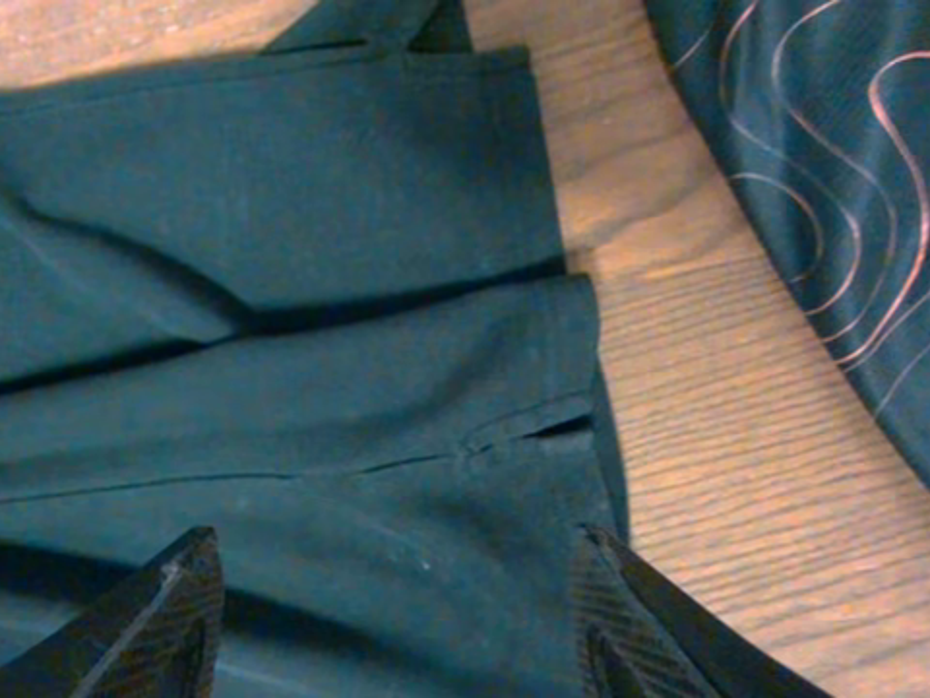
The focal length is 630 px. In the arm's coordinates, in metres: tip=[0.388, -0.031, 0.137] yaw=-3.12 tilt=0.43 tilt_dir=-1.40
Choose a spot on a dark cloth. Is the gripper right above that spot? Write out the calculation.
Dark cloth: at (853, 95)
Going straight down, the gripper lands at: (421, 433)
Gap right in the image ≈ 0.134 m
Gap up in the image ≈ 0.112 m
Image right, in the arm's axes = (cos(yaw), sin(yaw)) = (cos(-3.12), sin(-3.12)) = (-1.000, -0.022)
Image up, in the arm's axes = (-sin(yaw), cos(yaw)) = (0.022, -1.000)
Move = gap right × image right + gap up × image up = 0.134 × (-1.000, -0.022) + 0.112 × (0.022, -1.000) = (-0.132, -0.115) m
Goal = tip + move = (0.388, -0.031) + (-0.132, -0.115) = (0.256, -0.146) m
Length of the move = √((-0.132)² + (-0.115)²) = 0.175 m
Lined up (within 0.02 m)? 0.175 ≥ 0.02, so no
